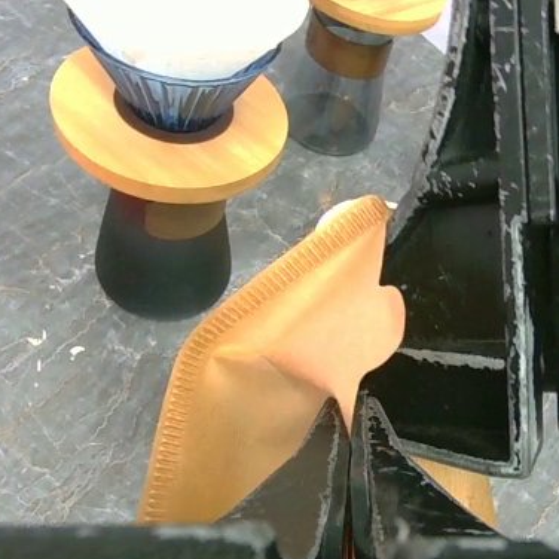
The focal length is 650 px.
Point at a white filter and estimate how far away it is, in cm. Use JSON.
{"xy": [186, 26], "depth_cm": 25.4}
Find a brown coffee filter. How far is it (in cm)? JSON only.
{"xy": [278, 354], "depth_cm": 15.1}
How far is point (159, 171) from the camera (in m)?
0.308
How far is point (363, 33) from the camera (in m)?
0.473
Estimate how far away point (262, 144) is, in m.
0.337
